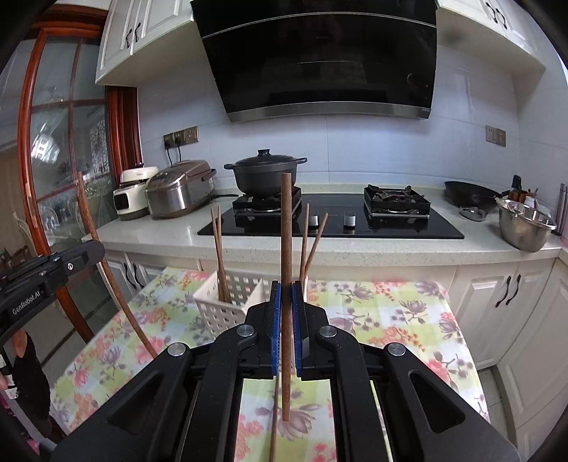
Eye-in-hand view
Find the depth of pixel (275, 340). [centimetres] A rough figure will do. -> 8 cm, roughly.
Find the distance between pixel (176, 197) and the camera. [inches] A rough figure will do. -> Looks like 32 in.
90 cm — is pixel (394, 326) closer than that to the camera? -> Yes
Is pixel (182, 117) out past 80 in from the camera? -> No
